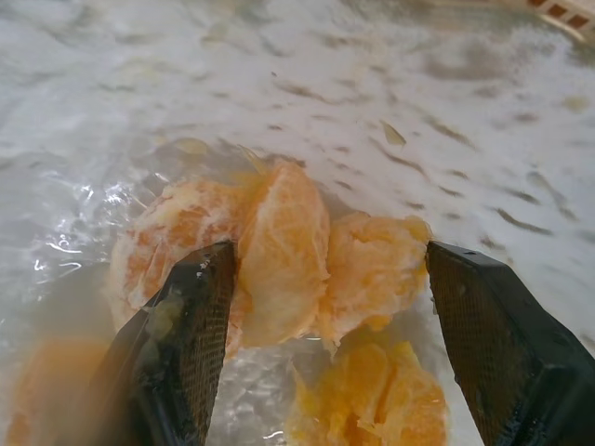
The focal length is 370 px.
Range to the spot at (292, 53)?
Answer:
The spot at (292, 53) is at a depth of 11.8 centimetres.
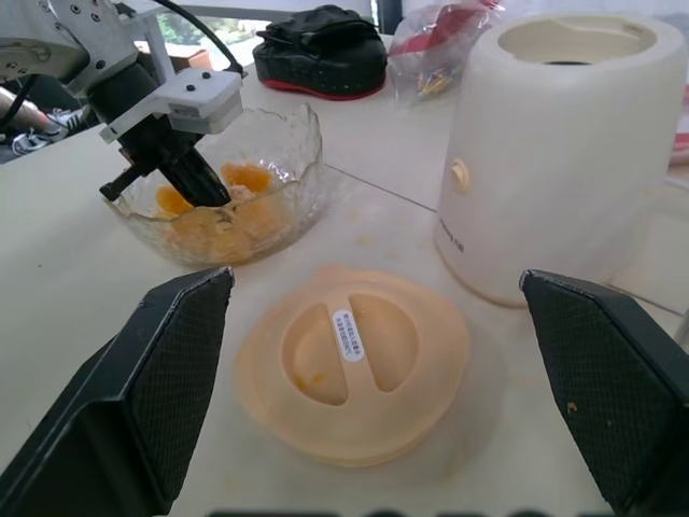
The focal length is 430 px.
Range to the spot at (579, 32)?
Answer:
The spot at (579, 32) is at a depth of 26.2 centimetres.
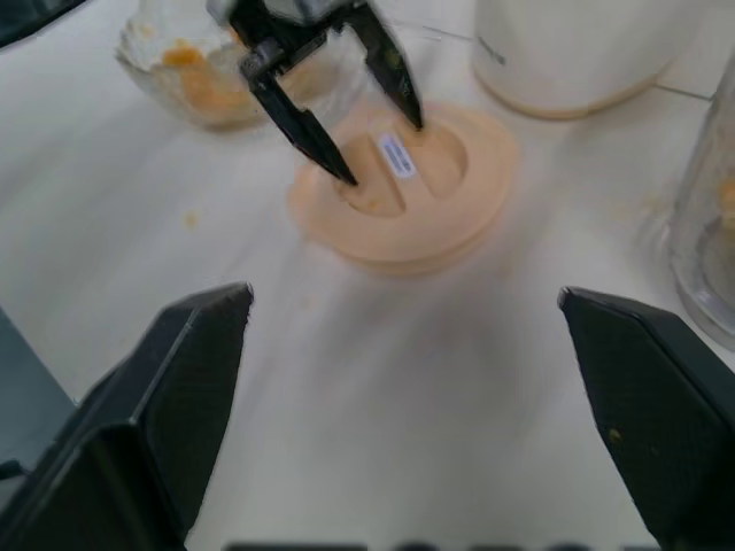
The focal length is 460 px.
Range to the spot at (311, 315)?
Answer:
The spot at (311, 315) is at a depth of 25.9 centimetres.
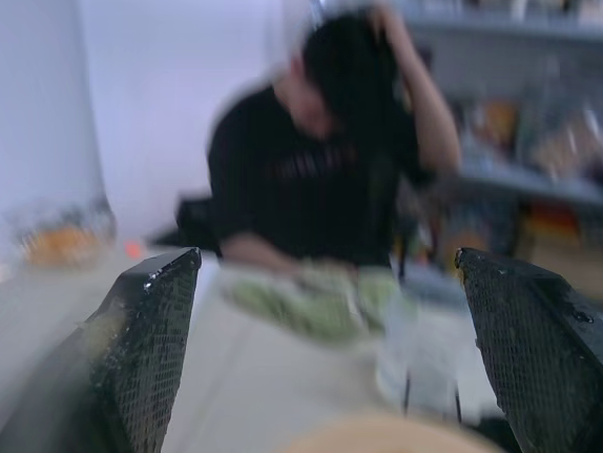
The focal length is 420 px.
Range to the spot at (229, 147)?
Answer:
The spot at (229, 147) is at a depth of 92.9 centimetres.
